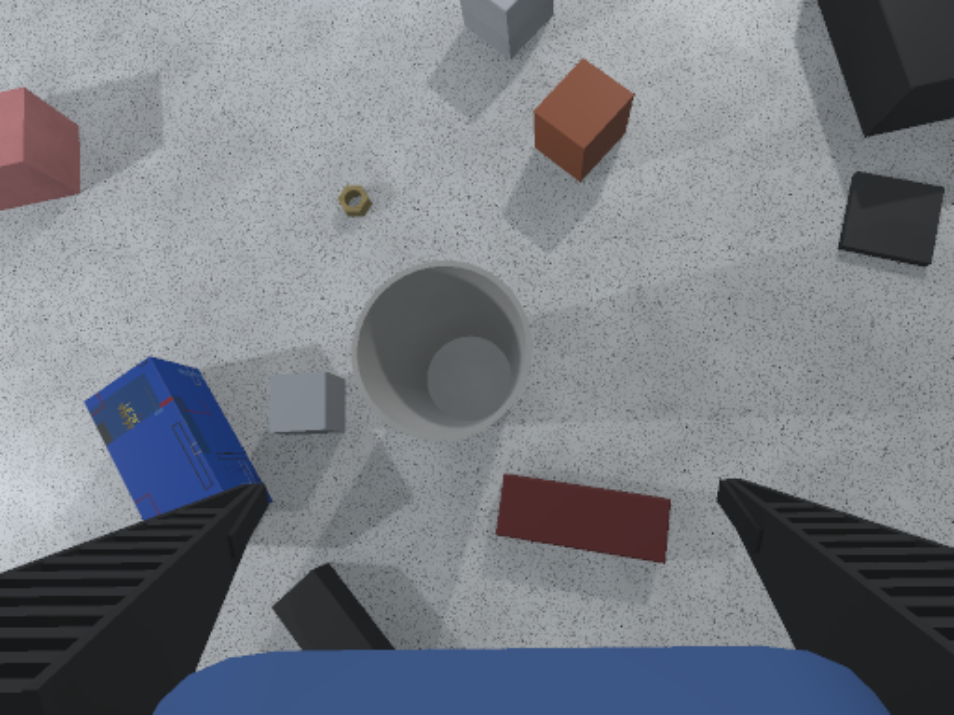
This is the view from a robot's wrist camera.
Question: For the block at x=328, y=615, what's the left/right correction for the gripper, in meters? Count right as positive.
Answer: -0.089

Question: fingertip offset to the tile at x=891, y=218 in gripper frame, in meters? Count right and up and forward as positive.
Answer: (0.256, 0.024, 0.265)

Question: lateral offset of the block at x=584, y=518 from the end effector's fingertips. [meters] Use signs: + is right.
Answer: 0.061

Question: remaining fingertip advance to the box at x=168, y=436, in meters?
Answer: 0.209

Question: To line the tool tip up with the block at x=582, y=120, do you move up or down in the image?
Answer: up

